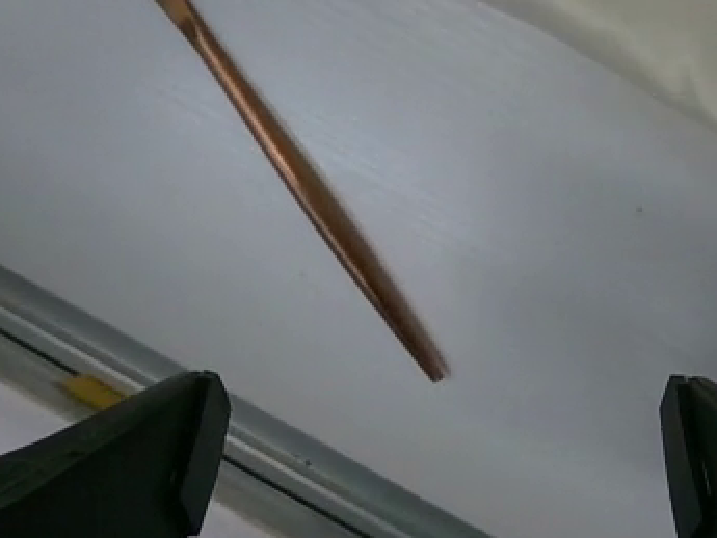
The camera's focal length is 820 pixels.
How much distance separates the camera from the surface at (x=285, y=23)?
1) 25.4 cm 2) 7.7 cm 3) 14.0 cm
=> 1)
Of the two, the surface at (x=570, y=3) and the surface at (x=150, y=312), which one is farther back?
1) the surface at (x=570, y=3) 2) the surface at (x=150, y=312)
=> 2)
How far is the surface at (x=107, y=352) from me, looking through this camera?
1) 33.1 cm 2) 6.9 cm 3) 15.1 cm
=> 1)
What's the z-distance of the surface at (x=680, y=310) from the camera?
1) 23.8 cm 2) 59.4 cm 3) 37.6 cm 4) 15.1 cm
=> 1)
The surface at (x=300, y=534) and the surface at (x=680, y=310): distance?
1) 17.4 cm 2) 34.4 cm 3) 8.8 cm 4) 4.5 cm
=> 1)
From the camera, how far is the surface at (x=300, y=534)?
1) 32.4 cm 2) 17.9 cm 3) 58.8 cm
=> 1)
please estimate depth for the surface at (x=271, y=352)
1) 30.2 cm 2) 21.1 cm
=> 1)
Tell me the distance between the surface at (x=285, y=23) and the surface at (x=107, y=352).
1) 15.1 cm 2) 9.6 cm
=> 1)
